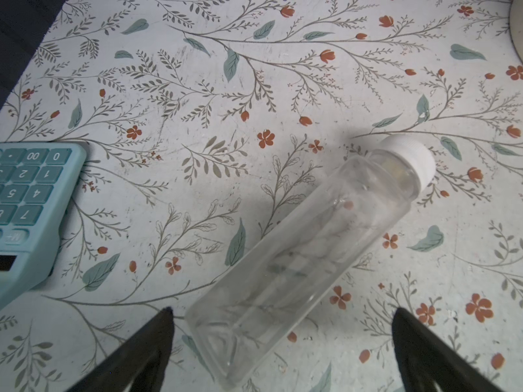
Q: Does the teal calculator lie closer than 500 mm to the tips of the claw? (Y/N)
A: Y
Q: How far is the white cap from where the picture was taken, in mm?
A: 131 mm
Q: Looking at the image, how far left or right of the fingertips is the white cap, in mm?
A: 74 mm to the right
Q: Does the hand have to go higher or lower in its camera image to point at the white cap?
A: up
